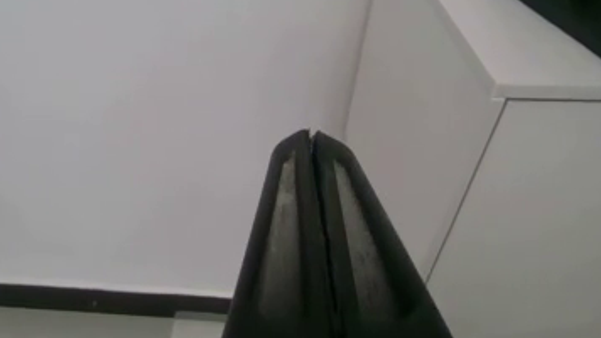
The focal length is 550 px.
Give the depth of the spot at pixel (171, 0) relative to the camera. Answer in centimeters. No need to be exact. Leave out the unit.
50
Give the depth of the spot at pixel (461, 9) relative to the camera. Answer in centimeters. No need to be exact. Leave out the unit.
31
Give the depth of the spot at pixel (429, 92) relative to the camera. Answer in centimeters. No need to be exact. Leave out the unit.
34
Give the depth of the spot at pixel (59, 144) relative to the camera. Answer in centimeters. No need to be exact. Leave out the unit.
60
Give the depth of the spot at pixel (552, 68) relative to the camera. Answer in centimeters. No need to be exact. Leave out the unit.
27
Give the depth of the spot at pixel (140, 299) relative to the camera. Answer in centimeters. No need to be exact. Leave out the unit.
77
